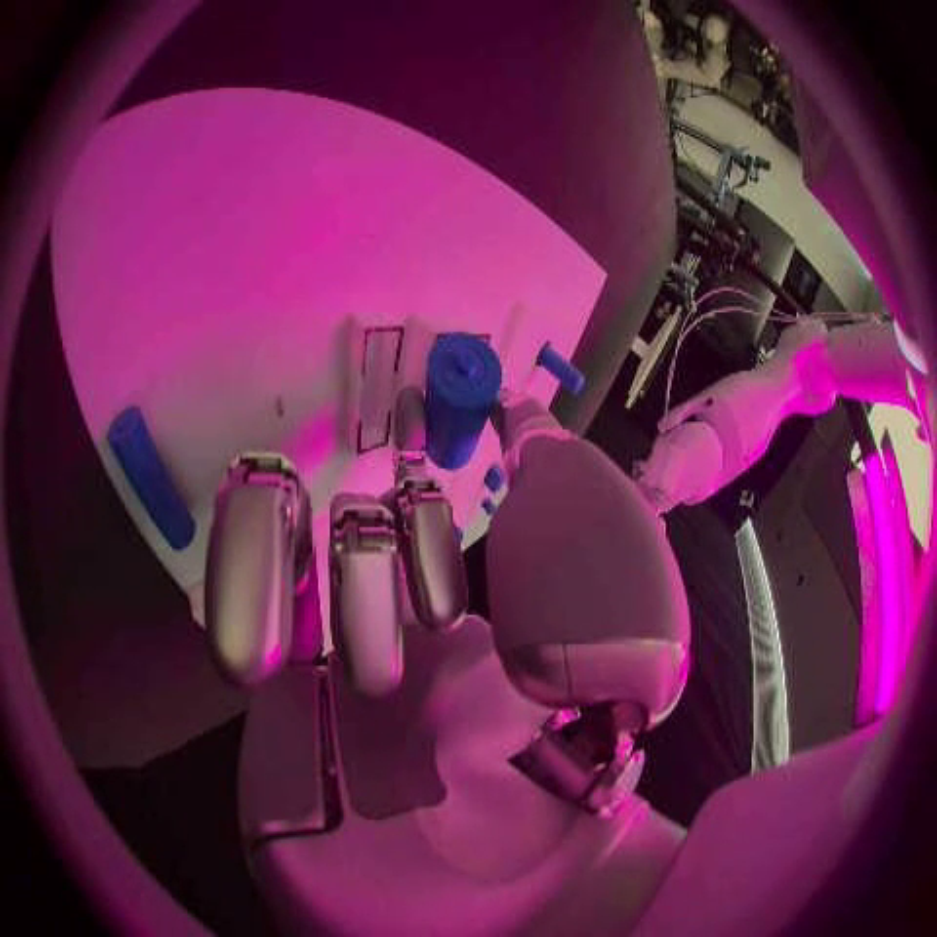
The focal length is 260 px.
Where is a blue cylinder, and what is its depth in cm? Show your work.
Pixel: (570, 379)
Endpoints: (541, 351), (581, 388)
Apparent span = sqrt((581 - 541)^2 + (388 - 351)^2) = 54 px
Physical span ≈ 4.4 cm
Distance = focal length * physical span / apparent span = 260 * 4.4 / 54 = 21.2 cm
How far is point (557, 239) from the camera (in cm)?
16.4
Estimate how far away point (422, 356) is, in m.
0.124
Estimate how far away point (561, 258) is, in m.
0.180
